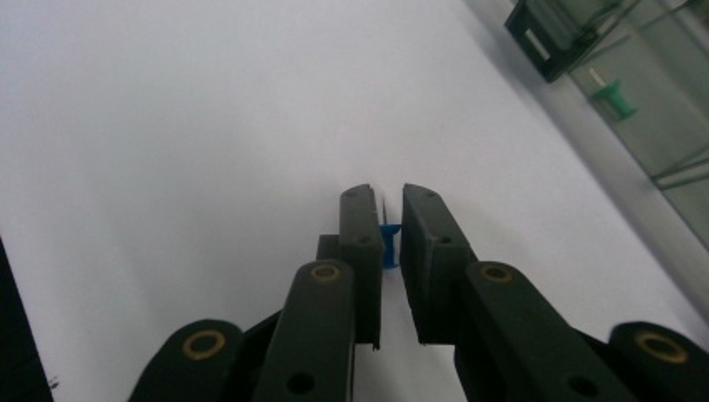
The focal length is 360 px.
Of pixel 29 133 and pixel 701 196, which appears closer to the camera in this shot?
pixel 701 196

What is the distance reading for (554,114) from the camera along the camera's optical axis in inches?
4.93

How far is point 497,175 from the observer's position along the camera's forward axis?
12.2 centimetres

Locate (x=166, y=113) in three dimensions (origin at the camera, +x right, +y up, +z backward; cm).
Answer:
(-6.9, 3.3, -13.3)

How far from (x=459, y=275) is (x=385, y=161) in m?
0.06

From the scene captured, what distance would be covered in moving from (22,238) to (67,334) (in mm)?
38

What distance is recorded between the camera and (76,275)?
0.12 metres

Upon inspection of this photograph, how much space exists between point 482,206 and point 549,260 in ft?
0.09

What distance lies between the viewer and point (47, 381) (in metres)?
0.12

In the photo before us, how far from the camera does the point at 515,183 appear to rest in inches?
4.78

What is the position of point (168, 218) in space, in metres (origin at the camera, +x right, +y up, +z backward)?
(-0.064, -0.006, -0.126)

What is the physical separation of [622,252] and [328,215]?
96mm

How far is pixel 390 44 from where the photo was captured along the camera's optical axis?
5.27 inches

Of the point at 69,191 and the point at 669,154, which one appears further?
the point at 69,191

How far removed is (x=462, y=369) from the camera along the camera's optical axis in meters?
0.07

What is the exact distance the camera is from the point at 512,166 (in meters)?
0.12

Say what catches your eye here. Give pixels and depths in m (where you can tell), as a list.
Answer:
- box [586, 32]: 0.101 m
- green push pin [616, 94]: 0.111 m
- small blue push pin [388, 247]

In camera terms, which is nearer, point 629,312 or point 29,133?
point 629,312
